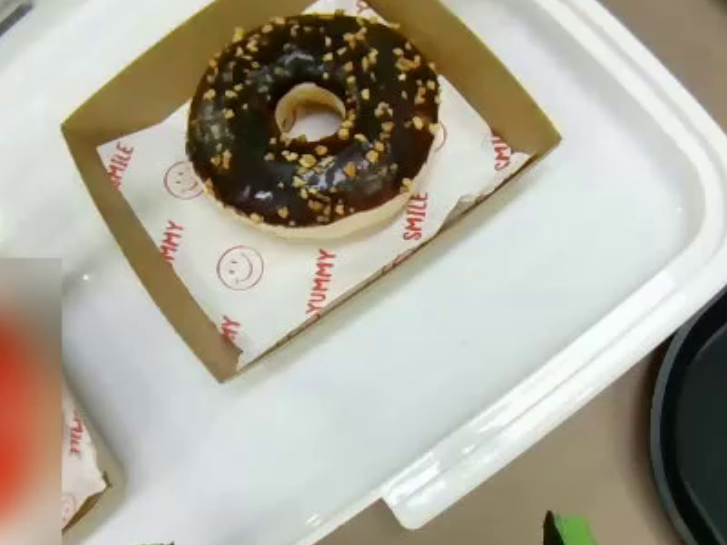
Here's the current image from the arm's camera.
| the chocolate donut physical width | 9 cm |
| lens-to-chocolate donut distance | 21 cm |
